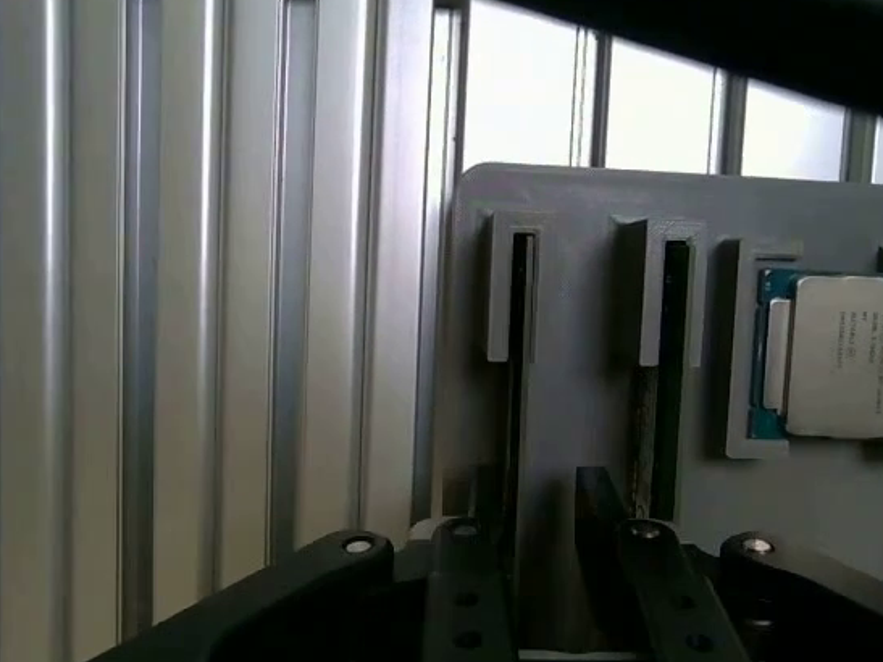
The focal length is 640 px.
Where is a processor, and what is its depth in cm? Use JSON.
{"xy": [849, 354], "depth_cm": 16.3}
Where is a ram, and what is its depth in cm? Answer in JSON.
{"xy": [520, 377], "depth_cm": 16.6}
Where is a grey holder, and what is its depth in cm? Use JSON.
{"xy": [591, 215], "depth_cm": 17.1}
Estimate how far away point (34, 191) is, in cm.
16.3
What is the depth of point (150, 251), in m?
0.167
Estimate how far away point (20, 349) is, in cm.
16.4
